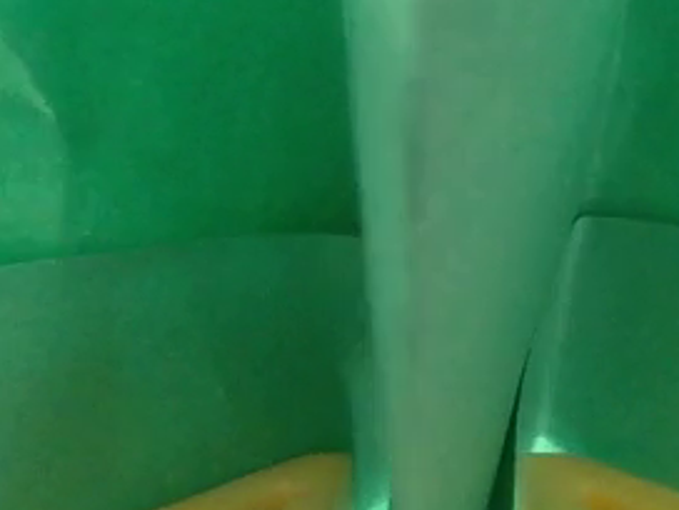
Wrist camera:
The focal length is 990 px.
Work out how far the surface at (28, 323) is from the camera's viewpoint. I'd estimate 8 cm.
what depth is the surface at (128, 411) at It's about 8 cm away.
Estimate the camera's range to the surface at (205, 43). Somewhere near 8 cm.
